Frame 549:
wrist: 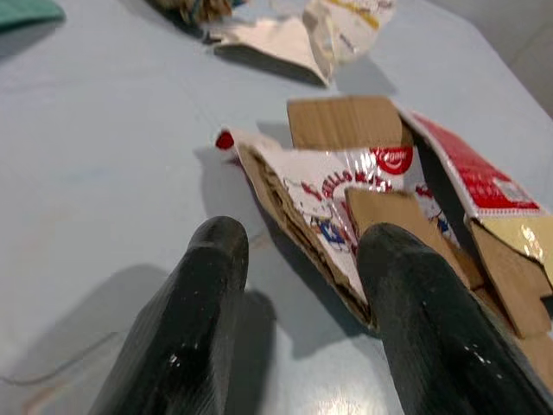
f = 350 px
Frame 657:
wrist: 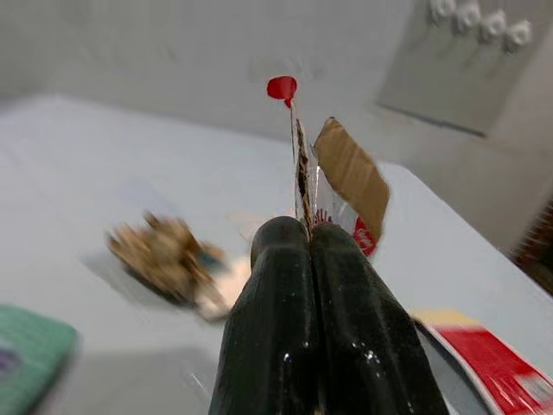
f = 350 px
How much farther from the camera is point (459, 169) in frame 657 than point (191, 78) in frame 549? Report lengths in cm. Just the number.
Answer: 65.9
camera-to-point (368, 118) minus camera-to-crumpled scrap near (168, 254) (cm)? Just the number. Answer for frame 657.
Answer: 55.5
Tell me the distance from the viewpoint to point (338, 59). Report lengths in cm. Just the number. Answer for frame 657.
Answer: 78.9
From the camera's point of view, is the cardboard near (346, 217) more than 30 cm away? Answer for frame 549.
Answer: No.
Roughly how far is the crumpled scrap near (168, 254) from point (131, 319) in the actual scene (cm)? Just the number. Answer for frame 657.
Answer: 5.3
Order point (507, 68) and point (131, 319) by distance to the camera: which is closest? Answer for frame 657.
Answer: point (131, 319)
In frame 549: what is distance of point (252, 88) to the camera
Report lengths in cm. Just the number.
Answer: 21.5
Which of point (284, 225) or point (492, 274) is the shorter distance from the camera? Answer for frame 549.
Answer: point (284, 225)
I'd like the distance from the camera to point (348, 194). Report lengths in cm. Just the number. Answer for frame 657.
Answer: 17.5
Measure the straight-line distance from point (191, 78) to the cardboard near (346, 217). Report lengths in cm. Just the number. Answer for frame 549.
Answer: 12.1
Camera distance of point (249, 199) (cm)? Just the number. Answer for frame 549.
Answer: 15.6
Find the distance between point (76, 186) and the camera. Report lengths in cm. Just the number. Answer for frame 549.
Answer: 12.9
